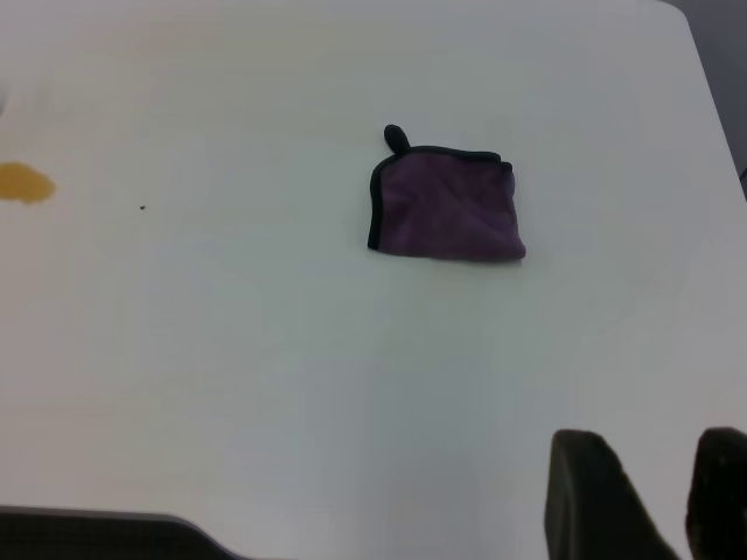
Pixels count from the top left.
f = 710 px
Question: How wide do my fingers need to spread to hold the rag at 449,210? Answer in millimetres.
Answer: That'd be about 120 millimetres.

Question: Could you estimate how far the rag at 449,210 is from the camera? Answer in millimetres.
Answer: That's 581 millimetres.

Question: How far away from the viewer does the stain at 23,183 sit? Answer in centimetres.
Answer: Somewhere near 59.1 centimetres.

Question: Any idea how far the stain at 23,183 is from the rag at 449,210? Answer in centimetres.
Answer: It's about 35.2 centimetres.

